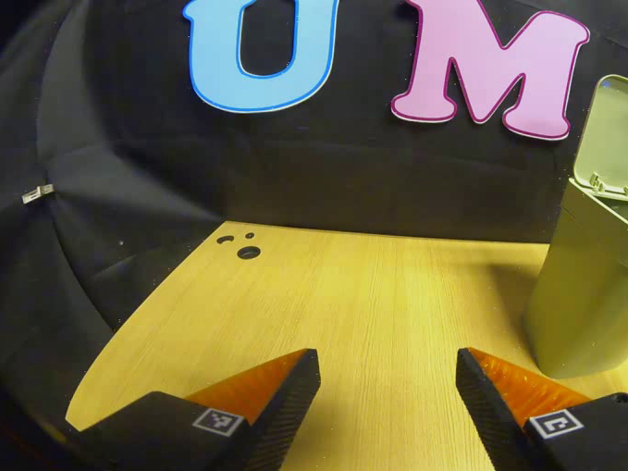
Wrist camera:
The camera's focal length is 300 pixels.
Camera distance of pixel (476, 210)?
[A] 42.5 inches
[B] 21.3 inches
[B] 21.3 inches
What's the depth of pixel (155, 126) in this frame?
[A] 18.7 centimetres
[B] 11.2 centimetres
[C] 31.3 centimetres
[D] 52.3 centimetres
[D] 52.3 centimetres
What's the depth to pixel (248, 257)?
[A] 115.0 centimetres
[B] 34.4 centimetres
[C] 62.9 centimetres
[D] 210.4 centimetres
[C] 62.9 centimetres
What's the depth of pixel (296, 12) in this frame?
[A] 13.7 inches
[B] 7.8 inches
[A] 13.7 inches
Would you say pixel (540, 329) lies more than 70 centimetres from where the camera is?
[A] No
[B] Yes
[A] No
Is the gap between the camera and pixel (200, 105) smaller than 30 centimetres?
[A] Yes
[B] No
[B] No
